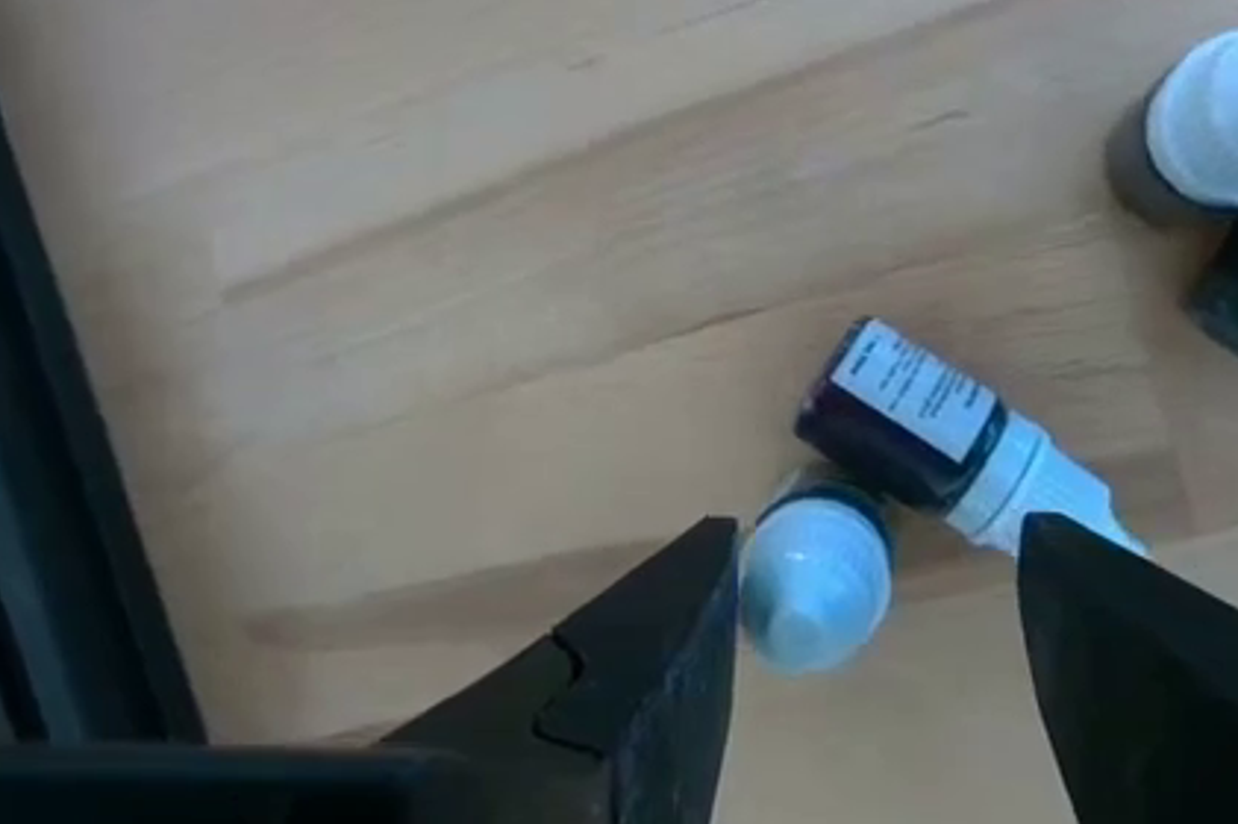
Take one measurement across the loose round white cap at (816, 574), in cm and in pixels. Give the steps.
True size: about 2.0 cm
Endpoints: (816, 498), (816, 669)
Size in pixels = 669 - 498 = 171 px
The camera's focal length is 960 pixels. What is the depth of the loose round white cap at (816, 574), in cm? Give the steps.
Depth = focal length * true size / size in pixels = 960 * 2.0 / 171 = 11.2 cm
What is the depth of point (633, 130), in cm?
13.9
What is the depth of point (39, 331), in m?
0.150
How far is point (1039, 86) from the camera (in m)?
0.129
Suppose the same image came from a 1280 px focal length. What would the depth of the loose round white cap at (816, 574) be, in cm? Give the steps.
Depth = focal length * true size / size in pixels = 1280 * 2.0 / 171 = 15.0 cm
